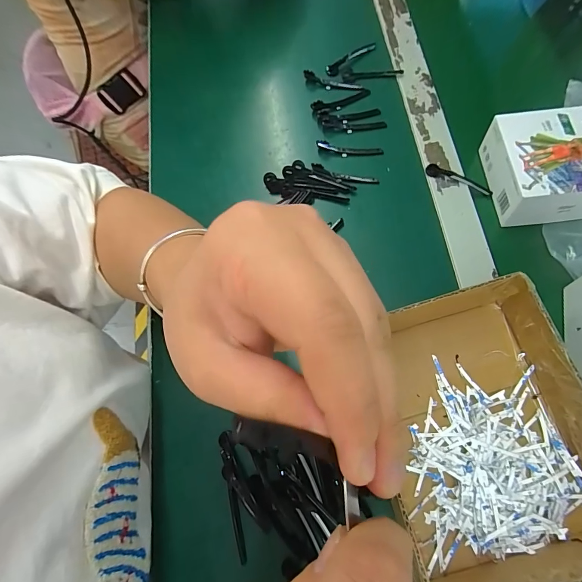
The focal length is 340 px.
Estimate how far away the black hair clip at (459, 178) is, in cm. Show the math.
Edge pixels: (425, 169), (490, 192)
Actual size ≈ 7.5 cm
Size in pixels = sqrt((490 - 425)^2 + (192 - 169)^2) = 69 px
Depth = focal length * actual size / size in pixels = 340 * 7.5 / 69 = 37.0 cm
